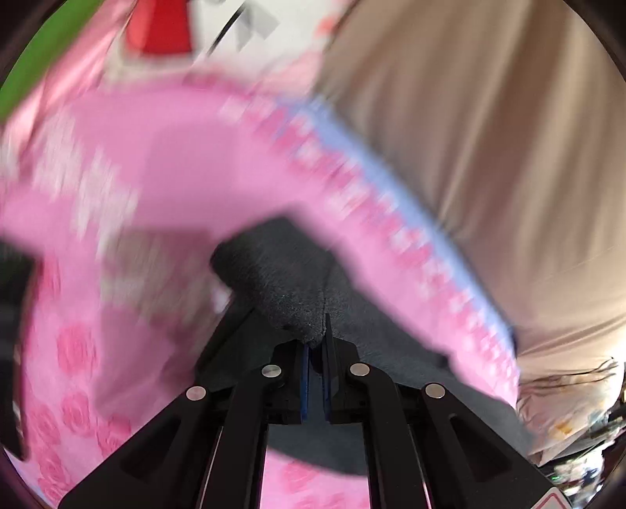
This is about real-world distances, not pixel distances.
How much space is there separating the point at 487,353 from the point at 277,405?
642 mm

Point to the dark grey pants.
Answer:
(289, 286)

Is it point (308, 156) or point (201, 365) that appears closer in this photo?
point (201, 365)

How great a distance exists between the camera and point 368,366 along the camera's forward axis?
0.078 m

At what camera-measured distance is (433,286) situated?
0.394 m

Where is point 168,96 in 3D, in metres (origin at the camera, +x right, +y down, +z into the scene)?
(-0.188, -0.215, 0.211)

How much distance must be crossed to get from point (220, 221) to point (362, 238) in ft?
0.613

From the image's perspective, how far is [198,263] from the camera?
177 mm

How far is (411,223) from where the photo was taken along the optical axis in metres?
0.430

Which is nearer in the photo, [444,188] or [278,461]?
[278,461]

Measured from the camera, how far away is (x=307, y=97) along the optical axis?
0.398 m

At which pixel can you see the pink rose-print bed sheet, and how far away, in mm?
(164, 184), 179 mm

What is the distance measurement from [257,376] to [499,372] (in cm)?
76.8

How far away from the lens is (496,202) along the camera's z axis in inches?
13.62

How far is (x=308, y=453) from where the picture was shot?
0.163m

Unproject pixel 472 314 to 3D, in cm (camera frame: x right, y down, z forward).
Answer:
(37.5, 12.1, 47.3)

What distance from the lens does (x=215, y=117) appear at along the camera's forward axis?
0.802 ft

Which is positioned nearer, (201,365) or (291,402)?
(291,402)

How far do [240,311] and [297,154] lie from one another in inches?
9.19
